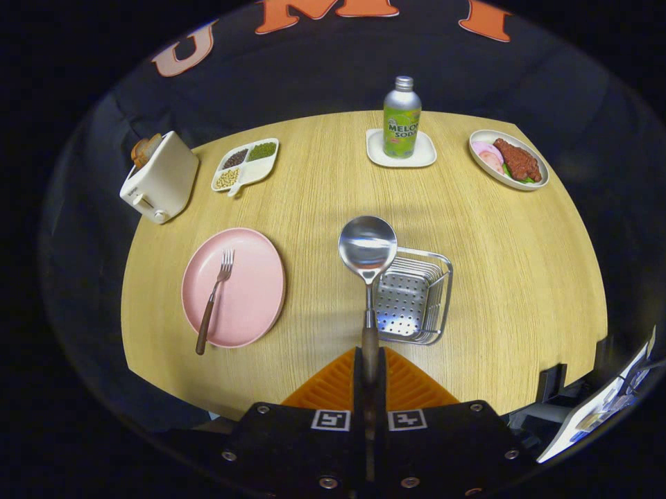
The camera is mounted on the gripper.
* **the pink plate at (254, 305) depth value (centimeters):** 32.4
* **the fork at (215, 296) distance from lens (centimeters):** 34.4
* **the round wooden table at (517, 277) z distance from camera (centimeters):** 26.0
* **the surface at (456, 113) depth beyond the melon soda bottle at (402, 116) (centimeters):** 20.9
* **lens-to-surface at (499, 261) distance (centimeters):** 27.8
